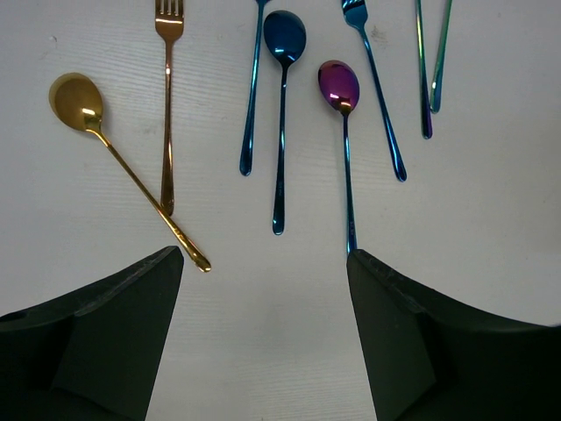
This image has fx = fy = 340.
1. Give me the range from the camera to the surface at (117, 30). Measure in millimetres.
Depth: 286 mm.
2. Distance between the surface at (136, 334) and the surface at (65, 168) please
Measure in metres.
About 0.243 m, straight-line.
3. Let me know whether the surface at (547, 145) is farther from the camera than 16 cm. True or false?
true
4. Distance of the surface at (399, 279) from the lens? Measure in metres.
Its depth is about 0.104 m.
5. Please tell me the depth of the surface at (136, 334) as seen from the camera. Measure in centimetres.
Approximately 10.4 cm.
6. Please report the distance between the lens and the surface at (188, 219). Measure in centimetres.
It's 31.4 cm away.
